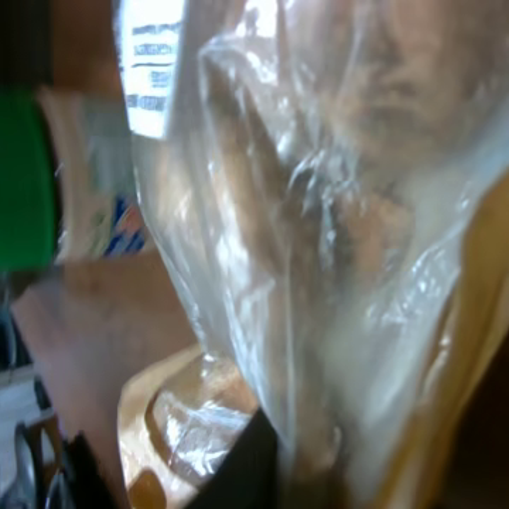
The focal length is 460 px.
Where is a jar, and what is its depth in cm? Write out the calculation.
Position in the image: (40, 161)
Edge pixels: (34, 95), (59, 262)
Size in pixels = √((59 − 34)² + (262 − 95)²) = 169 px
Actual size ≈ 6.0 cm
Depth = focal length × actual size / size in pixels = 460 × 6.0 / 169 = 16.3 cm
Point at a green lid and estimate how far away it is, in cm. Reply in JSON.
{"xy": [0, 157], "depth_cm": 14.8}
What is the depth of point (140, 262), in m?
0.271
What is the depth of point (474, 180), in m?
0.090
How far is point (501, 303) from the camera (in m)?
0.096
